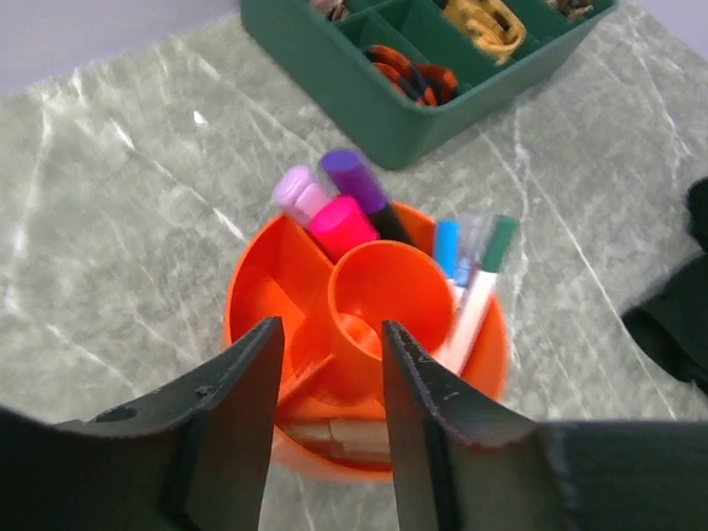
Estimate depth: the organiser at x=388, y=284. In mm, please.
~248 mm
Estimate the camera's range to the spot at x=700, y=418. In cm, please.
~36.9 cm
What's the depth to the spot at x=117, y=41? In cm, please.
~38.7 cm
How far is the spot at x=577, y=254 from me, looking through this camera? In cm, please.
~41.3 cm
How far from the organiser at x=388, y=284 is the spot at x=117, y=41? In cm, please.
~32.0 cm
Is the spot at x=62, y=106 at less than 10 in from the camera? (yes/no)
no
